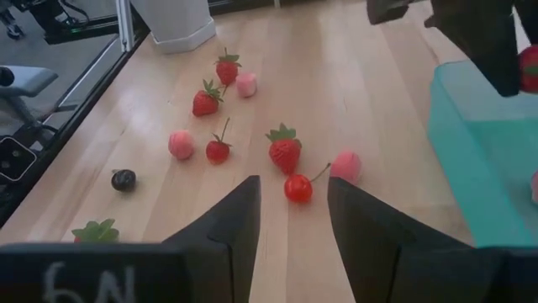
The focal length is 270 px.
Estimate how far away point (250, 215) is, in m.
0.086
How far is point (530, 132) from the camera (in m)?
0.259
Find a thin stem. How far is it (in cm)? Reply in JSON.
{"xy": [328, 165], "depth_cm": 27.9}
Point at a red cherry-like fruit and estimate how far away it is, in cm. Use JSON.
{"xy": [217, 148], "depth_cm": 30.3}
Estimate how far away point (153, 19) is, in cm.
47.7
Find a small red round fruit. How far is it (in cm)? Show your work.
Pixel: (298, 185)
Opposite edges: (284, 188), (312, 188)
Apparent size = 312 - 284 = 28 px
Real size: about 2.5 cm
Distance = focal length * real size / apparent size = 270 * 2.5 / 28 = 24.1 cm
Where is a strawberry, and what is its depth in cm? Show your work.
Pixel: (284, 150)
Opposite edges: (269, 155), (300, 142)
Apparent size = sqrt((300 - 269)^2 + (155 - 142)^2) = 34 px
Real size: about 3.4 cm
Distance = focal length * real size / apparent size = 270 * 3.4 / 34 = 27.0 cm
